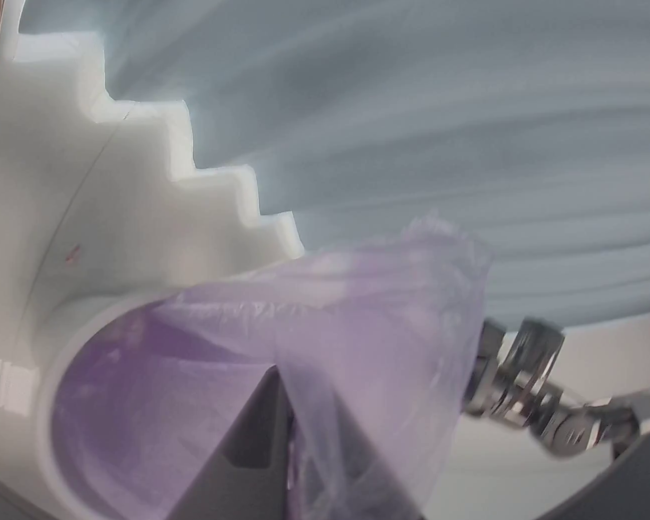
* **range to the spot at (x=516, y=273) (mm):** 738
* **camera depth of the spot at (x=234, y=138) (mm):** 385
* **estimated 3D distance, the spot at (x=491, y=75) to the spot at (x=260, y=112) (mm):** 321
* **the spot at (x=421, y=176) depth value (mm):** 445
